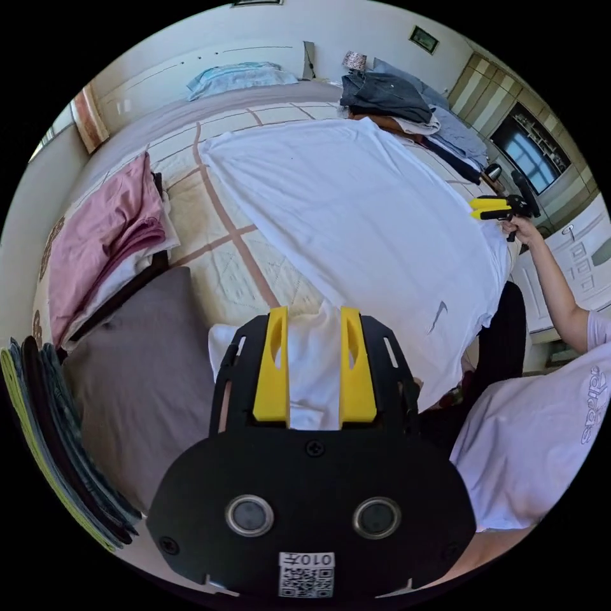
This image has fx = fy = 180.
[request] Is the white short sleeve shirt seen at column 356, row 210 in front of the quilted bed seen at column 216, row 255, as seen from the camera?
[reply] no
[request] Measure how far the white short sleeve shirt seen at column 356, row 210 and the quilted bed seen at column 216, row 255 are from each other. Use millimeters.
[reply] 220 mm
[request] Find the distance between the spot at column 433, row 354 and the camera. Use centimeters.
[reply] 21.4 cm
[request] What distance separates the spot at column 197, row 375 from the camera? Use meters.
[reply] 0.143 m
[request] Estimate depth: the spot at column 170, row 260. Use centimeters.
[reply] 20.4 cm
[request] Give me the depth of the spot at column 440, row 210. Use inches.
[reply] 11.6 in
